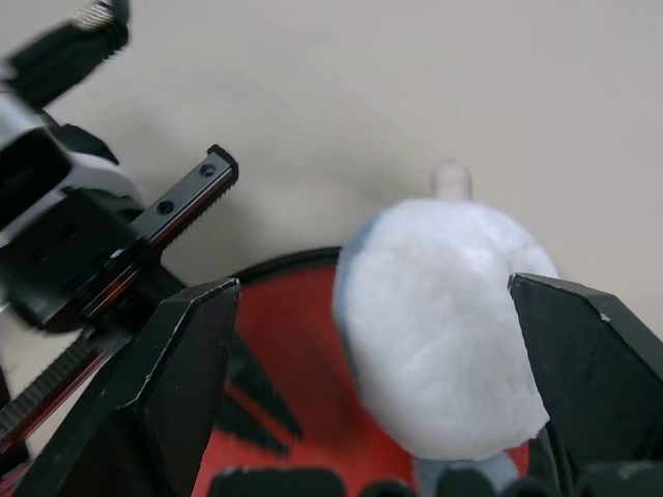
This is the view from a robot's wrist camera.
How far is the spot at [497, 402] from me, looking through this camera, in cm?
11.9
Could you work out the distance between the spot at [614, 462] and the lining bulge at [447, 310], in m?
0.062
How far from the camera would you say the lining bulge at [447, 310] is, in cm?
12.5
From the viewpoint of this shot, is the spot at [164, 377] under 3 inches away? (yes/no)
Yes.
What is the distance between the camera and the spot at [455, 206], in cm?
13.9
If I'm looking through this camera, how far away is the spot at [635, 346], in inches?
2.5
